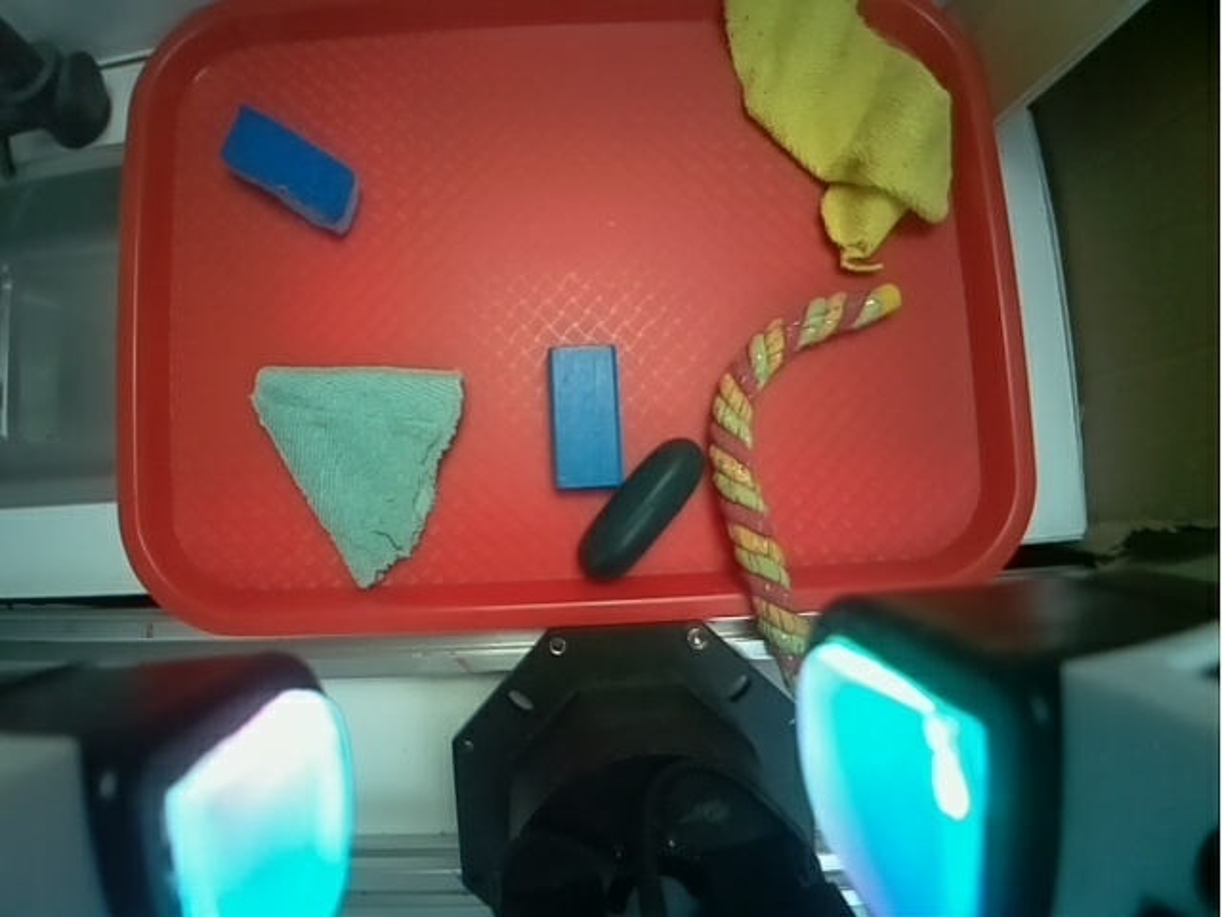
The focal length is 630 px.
<question>need width of the blue sponge
Use centimetres. Digits only.</question>
<answer>2.9</answer>
<question>Give an estimate of the overall length of the smooth blue block. Use centimetres. Digits only.</question>
<answer>6.4</answer>
<question>distance from the tray at column 573, row 591 to the light blue-grey cloth at column 365, row 461? Use centimetres. Digits only.</question>
<answer>10.7</answer>
<question>i wonder if the smooth blue block is wider than 2 centimetres
(yes/no)</question>
<answer>yes</answer>
<question>What's the depth of the yellow towel in this frame? Use centimetres. Digits only.</question>
<answer>29.1</answer>
